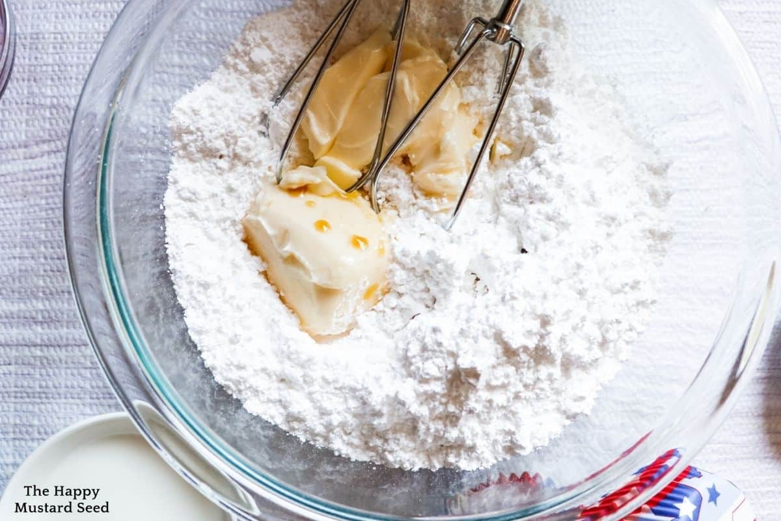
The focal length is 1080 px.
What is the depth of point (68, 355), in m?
0.422
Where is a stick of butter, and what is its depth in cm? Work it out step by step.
Position in the image: (319, 249)
Edges: (282, 177), (353, 322)
Size in pixels = sqrt((353 - 282)**2 + (322 - 177)**2) = 161 px
Real size ~ 5.8 cm
Depth = focal length * real size / size in pixels = 1080 * 5.8 / 161 = 38.9 cm
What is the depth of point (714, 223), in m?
0.388
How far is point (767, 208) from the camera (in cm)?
37.7
